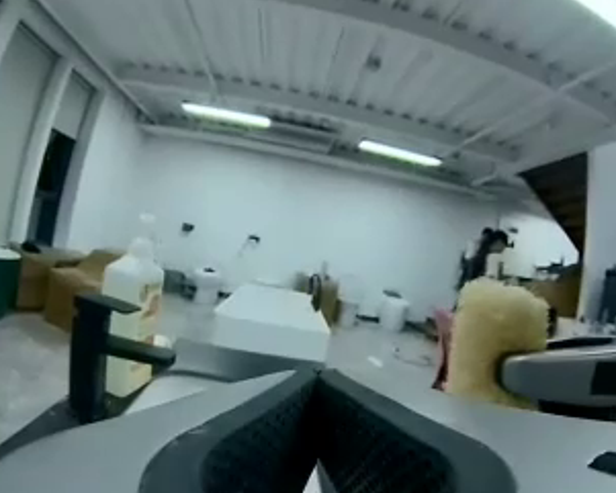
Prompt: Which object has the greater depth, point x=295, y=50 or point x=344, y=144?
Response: point x=344, y=144

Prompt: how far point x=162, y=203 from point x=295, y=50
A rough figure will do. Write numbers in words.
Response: three hundred forty-three centimetres

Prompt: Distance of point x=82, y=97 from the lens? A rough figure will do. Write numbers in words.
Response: three hundred forty-four centimetres

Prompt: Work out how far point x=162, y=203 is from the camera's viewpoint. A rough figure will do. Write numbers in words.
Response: four hundred ninety-five centimetres

